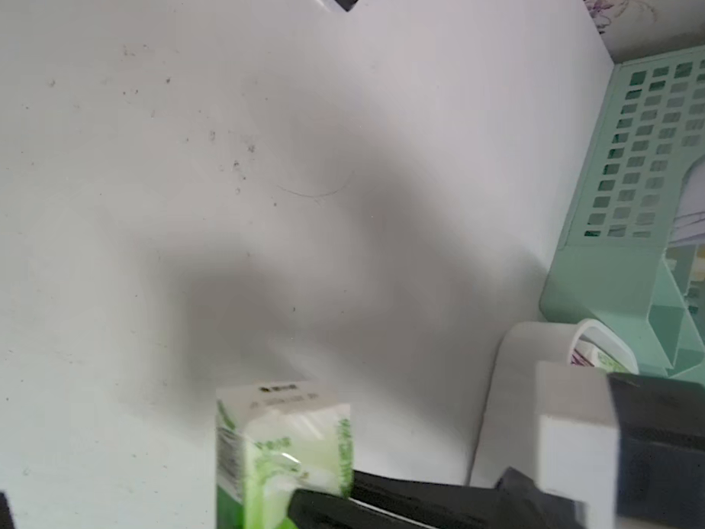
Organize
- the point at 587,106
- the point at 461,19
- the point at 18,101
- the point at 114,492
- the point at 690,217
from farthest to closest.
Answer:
the point at 587,106
the point at 690,217
the point at 461,19
the point at 114,492
the point at 18,101

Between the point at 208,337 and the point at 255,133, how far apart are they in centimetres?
11.5

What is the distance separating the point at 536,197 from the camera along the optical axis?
1.800ft

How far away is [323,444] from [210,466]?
3.78 inches

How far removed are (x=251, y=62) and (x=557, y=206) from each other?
15.50 inches

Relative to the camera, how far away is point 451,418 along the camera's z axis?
1.488 feet

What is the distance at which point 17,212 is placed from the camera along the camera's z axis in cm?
20.7

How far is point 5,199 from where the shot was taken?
203 mm

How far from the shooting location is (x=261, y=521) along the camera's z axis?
0.21 metres

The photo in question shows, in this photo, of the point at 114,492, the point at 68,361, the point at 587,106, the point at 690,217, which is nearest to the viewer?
the point at 68,361

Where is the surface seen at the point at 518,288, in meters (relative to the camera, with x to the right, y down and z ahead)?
(0.150, 0.019, 0.527)

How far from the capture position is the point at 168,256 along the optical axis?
261 mm

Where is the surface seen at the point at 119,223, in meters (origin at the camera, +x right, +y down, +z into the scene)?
(-0.118, -0.019, 0.241)

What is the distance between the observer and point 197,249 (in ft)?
0.90

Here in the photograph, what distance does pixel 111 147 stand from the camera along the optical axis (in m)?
0.24

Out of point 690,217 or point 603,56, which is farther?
point 603,56

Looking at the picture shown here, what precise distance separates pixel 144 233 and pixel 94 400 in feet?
0.26

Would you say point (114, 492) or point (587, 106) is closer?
point (114, 492)

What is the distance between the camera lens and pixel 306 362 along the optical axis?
1.103ft

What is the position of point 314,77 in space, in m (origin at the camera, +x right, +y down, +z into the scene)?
(-0.026, -0.115, 0.330)

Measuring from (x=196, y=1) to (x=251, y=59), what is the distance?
0.04m

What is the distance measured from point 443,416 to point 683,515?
0.918 feet

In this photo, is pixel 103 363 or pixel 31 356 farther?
pixel 103 363
